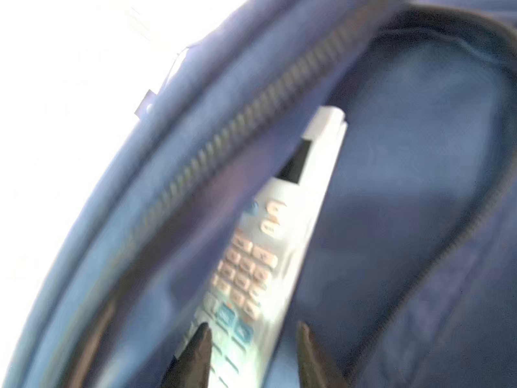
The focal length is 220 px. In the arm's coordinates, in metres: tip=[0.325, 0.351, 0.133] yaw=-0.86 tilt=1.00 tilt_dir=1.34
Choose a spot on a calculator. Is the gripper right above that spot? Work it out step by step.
Calculator: at (252, 283)
Where the gripper would land: (270, 312)
Error right in the picture ≈ -0.007 m
Error up in the picture ≈ 0.012 m
Picture right, in the arm's axes = (cos(yaw), sin(yaw)) = (cos(-0.86), sin(-0.86)) = (0.652, -0.758)
Picture up, in the arm's axes = (-sin(yaw), cos(yaw)) = (0.758, 0.652)
Move = error right × picture right + error up × picture up = -0.007 × (0.652, -0.758) + 0.012 × (0.758, 0.652) = (0.005, 0.013) m
Goal = tip + move = (0.325, 0.351) + (0.005, 0.013) = (0.330, 0.364) m
Length of the move = √(0.005² + 0.013²) = 0.014 m
Lined up (within 0.02 m)? 0.014 < 0.02, so yes
